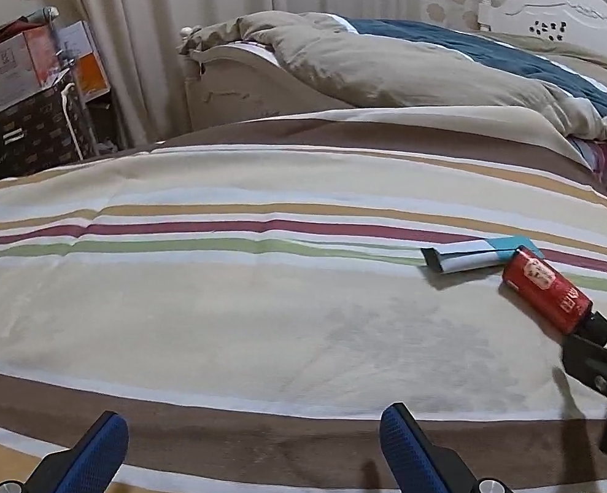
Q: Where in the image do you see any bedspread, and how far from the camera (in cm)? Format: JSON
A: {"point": [186, 320], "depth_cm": 16.7}
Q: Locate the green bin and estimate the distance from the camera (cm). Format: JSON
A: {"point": null, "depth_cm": null}
